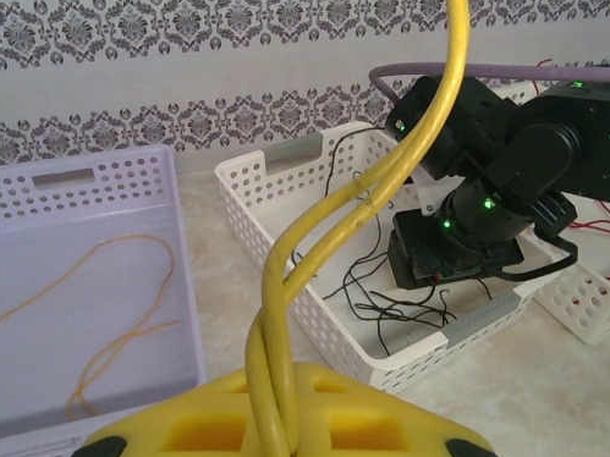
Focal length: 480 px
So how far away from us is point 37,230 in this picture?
55.6 cm.
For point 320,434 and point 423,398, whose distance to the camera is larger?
Point 423,398.
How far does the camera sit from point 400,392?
41.8 cm.
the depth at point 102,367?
42.4 cm.
